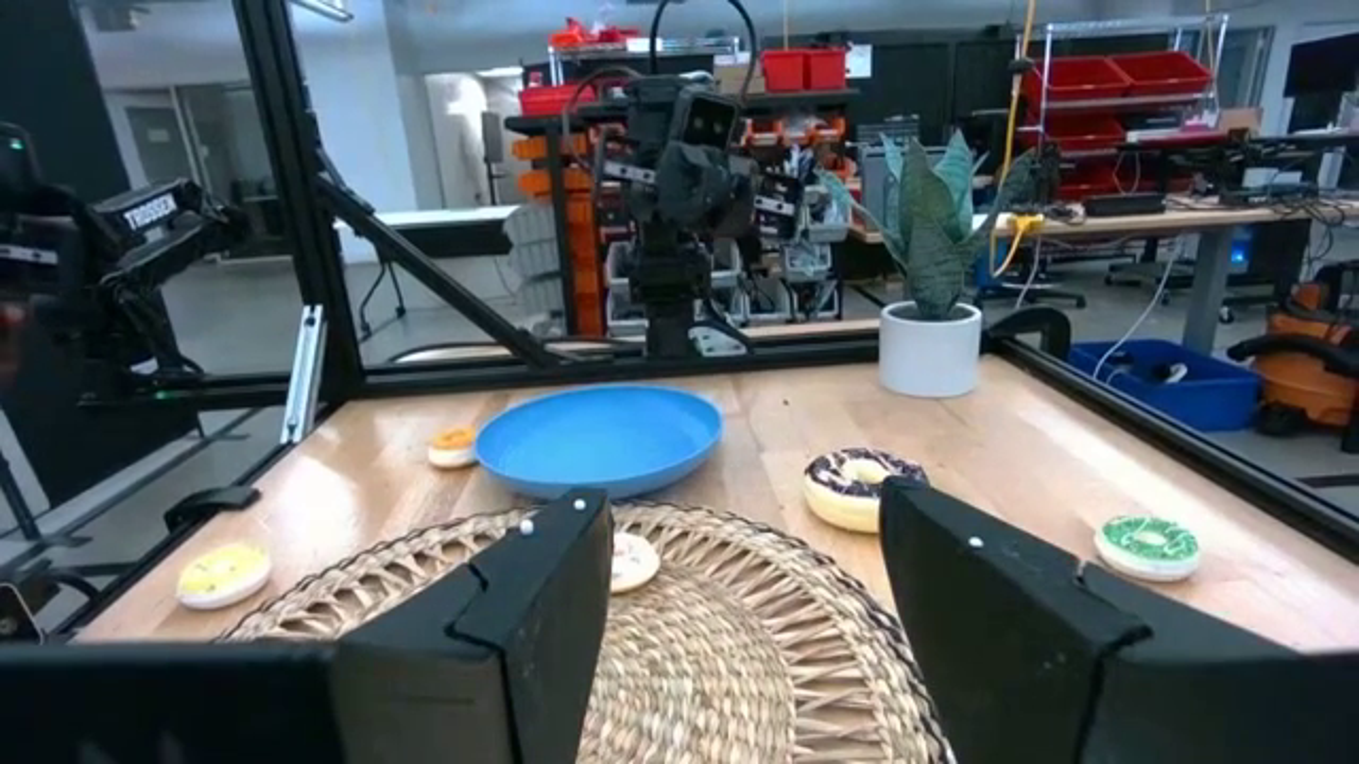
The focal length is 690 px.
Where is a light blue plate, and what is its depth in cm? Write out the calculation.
Position in the image: (621, 438)
Edges: (476, 442), (716, 442)
Span in the image = 716 - 476 = 240 px
Real span ≈ 18.7 cm
Distance = focal length × real span / span in the image = 690 × 18.7 / 240 = 53.8 cm
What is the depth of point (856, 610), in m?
0.359
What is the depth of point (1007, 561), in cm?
7.6
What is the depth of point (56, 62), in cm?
235.7
